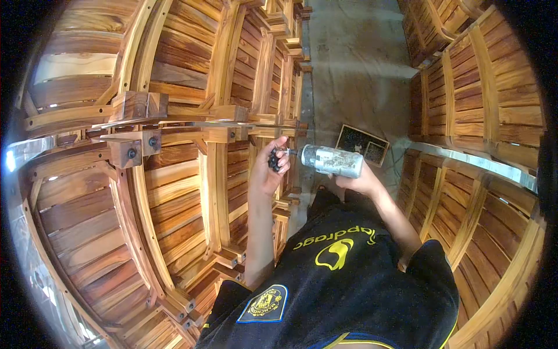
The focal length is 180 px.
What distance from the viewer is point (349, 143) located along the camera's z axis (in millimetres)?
1179

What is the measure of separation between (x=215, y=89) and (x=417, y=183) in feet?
3.60

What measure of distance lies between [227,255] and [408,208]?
1035mm

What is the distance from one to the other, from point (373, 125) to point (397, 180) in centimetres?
44.5

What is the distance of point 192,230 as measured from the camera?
53.7 cm

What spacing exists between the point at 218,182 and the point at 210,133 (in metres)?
0.17

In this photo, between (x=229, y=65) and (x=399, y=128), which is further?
(x=399, y=128)

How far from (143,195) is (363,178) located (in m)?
0.47

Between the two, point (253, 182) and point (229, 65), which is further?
point (229, 65)

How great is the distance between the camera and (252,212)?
38.1 centimetres

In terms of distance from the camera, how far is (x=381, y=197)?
1.099ft

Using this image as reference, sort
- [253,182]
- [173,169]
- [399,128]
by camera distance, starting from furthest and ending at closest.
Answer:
[399,128]
[173,169]
[253,182]

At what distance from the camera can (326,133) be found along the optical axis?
48.28 inches

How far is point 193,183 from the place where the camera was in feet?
1.71

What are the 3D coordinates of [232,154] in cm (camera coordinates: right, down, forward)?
(-19.4, -8.5, 70.1)

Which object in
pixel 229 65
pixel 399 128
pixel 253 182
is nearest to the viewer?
pixel 253 182

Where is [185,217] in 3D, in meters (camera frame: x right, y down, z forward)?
(-0.301, 0.131, 0.495)

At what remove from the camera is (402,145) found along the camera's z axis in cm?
102.7

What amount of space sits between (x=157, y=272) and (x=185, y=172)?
0.32 m

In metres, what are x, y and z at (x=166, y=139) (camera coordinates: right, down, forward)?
(-0.274, -0.089, 0.360)

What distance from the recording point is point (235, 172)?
0.72m

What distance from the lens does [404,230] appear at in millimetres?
319
